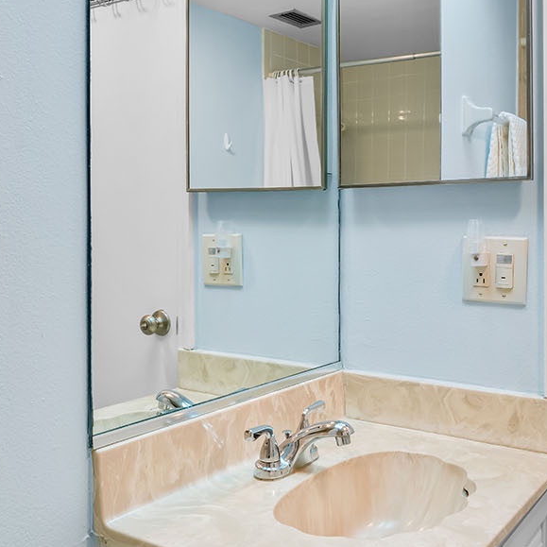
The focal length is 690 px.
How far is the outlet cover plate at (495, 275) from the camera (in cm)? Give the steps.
Edges: (495, 236), (495, 304)
Real size: about 14.1 cm
Size in the image = 304 - 236 = 68 px
Depth = focal length * real size / size in the image = 690 * 14.1 / 68 = 143.1 cm
